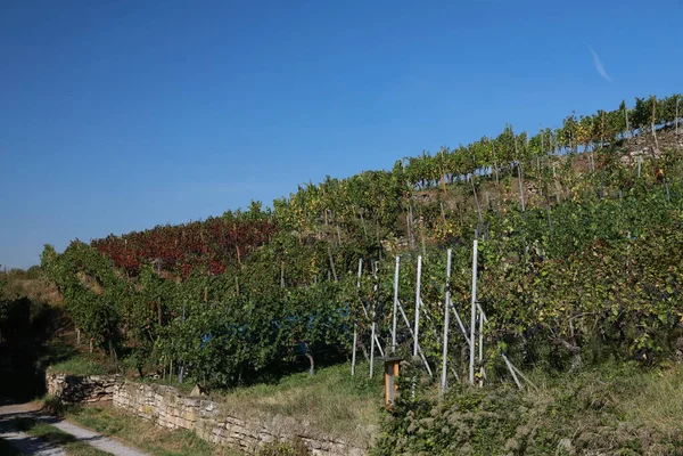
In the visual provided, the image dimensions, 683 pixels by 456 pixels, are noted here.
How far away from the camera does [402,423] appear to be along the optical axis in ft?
21.6

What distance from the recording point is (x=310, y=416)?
8.43 m

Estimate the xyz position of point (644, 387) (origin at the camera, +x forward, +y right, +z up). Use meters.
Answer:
(6.88, 3.50, -1.83)

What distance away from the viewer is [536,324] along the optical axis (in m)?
8.50

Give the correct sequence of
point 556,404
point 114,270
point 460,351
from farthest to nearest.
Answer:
point 114,270
point 460,351
point 556,404

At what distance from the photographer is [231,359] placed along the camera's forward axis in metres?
11.8

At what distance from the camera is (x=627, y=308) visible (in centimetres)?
765

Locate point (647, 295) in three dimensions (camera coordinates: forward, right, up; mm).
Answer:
(7668, 3926, -870)

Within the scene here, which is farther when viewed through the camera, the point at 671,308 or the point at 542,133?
the point at 542,133

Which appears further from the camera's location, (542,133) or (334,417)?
(542,133)

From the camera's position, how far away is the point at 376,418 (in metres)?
7.85

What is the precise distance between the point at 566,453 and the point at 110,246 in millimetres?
26135

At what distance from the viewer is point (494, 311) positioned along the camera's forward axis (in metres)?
8.69

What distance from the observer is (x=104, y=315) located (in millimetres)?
15336

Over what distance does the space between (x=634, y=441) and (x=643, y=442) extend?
7cm

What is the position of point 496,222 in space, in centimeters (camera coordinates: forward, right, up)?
(1102, 287, 9)

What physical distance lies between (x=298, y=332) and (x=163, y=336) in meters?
4.04

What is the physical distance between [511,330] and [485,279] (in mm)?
808

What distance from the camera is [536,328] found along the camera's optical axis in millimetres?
8922

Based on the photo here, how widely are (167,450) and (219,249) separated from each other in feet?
52.6

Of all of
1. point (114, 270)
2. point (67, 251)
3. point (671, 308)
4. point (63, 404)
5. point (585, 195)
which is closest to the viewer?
point (671, 308)

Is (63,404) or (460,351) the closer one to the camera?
(460,351)

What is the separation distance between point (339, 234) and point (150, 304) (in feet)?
40.3
